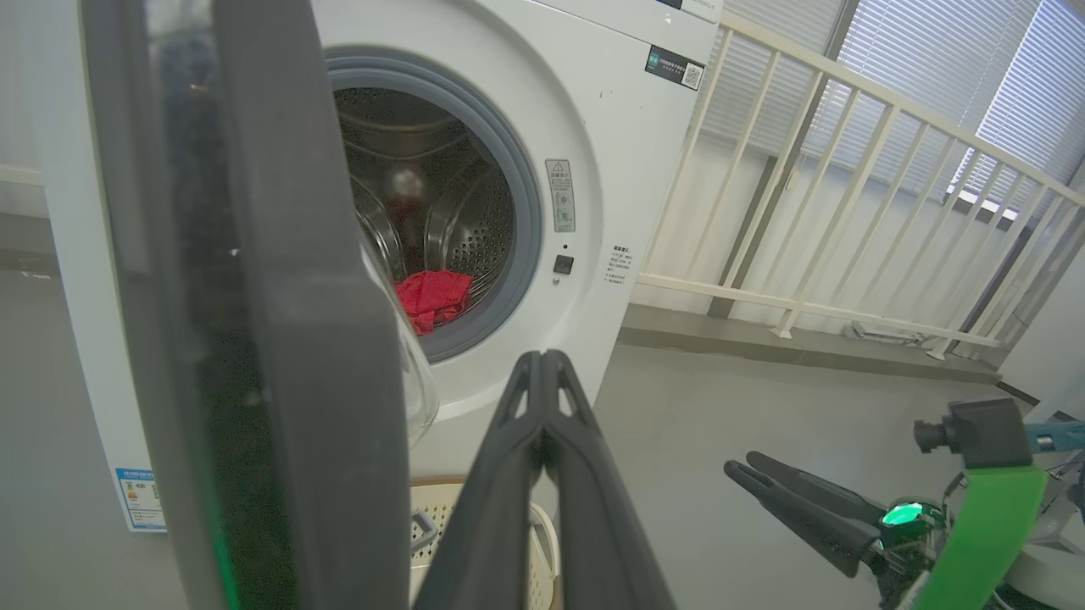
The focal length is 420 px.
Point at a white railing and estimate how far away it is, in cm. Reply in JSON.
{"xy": [925, 310], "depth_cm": 174.3}
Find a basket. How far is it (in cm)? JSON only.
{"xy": [431, 496], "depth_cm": 57.1}
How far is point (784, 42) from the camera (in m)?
1.157
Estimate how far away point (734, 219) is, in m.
1.435
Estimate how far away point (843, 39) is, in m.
1.275
